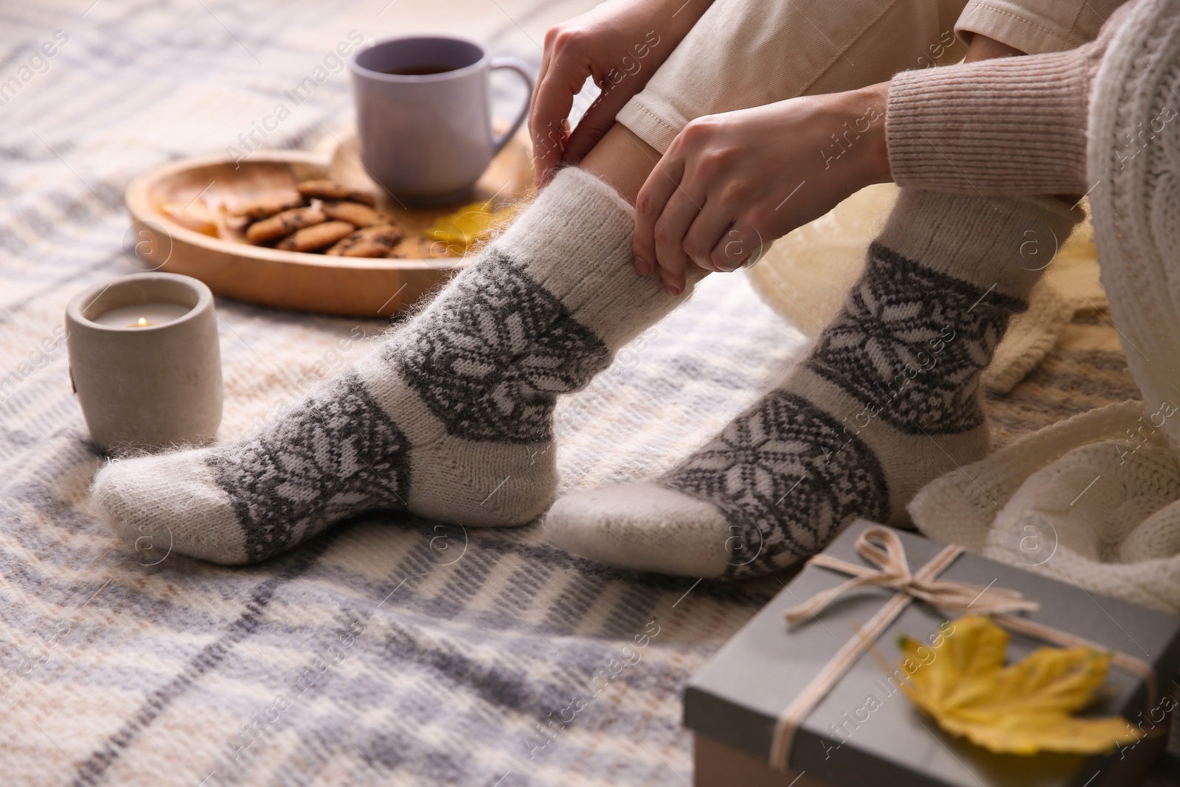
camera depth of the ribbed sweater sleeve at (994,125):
0.79 m
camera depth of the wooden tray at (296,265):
1.12 m
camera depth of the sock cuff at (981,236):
0.85 m
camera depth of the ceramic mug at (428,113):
1.17 m
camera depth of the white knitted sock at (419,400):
0.89 m
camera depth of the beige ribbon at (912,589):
0.71 m
